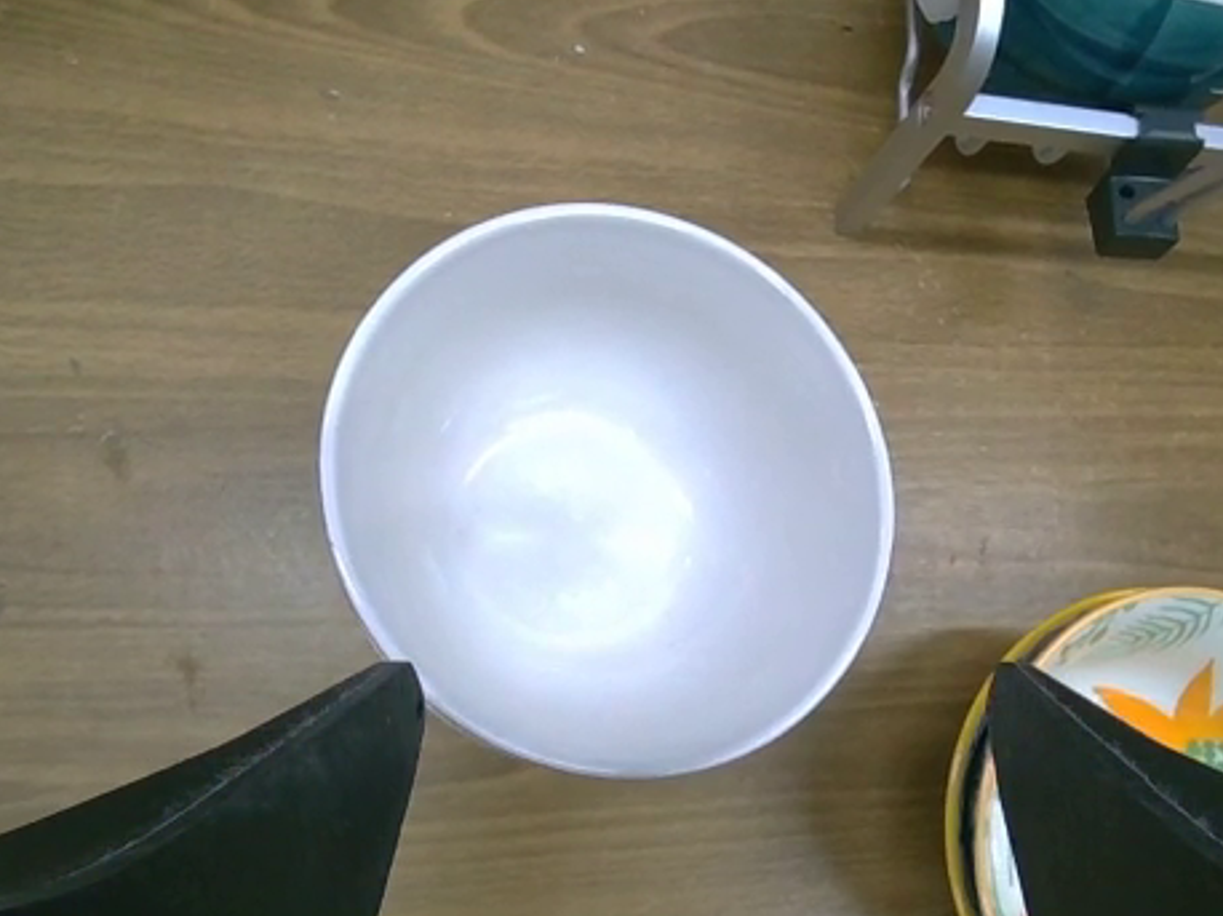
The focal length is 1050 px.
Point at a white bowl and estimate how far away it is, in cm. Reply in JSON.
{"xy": [607, 484], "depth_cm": 26.0}
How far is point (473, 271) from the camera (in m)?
0.208
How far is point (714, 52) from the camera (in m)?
0.316
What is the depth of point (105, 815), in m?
0.091
